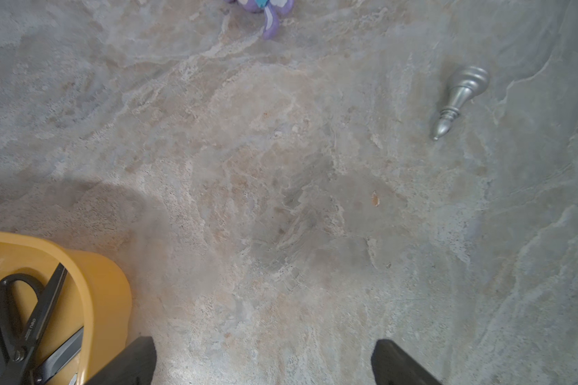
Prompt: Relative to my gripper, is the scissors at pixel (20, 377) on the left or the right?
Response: left

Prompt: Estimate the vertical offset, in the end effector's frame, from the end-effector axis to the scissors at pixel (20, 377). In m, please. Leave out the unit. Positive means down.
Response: 0.10

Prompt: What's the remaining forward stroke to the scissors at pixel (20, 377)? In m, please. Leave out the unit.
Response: 0.04

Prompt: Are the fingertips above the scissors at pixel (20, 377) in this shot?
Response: yes

